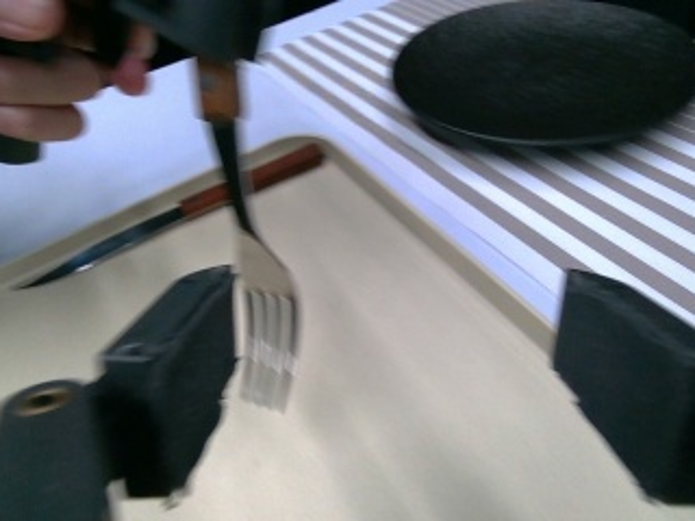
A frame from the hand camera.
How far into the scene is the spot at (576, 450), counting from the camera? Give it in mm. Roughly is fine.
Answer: 177 millimetres
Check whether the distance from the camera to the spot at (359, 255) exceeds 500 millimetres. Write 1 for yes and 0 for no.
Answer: 0
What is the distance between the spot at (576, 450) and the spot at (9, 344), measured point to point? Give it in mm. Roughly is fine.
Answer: 279 millimetres
